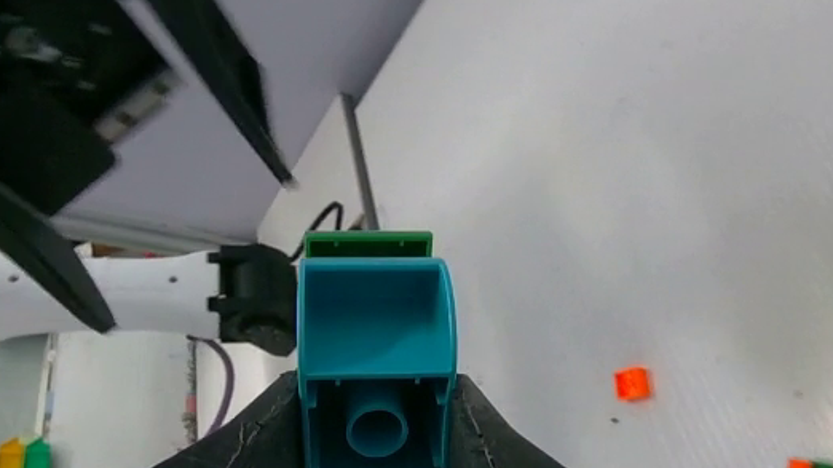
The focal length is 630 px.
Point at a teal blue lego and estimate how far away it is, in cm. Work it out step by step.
Position in the image: (378, 345)
Endpoints: (299, 384), (453, 380)
Apparent size = √((453 - 299)² + (384 - 380)²) = 154 px
Physical size ≈ 3.3 cm
Distance from the camera = focal length · physical size / apparent size = 630 · 3.3 / 154 = 13.5 cm
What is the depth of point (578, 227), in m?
0.405
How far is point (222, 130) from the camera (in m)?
0.777
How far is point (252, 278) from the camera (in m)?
0.541
